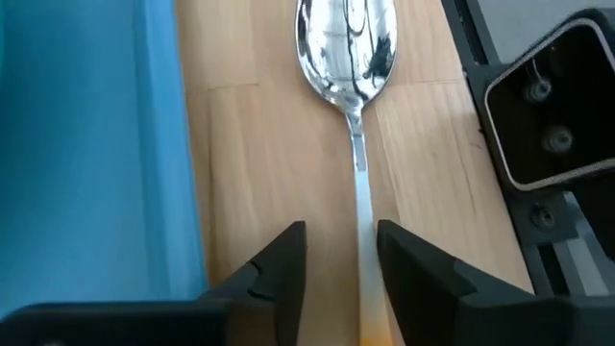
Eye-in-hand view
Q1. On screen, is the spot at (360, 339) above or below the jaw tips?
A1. Below

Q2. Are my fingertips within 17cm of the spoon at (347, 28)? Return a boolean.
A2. True

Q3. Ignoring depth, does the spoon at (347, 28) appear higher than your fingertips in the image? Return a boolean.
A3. True

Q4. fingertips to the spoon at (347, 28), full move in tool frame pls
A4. Right by 0.2cm; up by 6.7cm; forward by 2.0cm

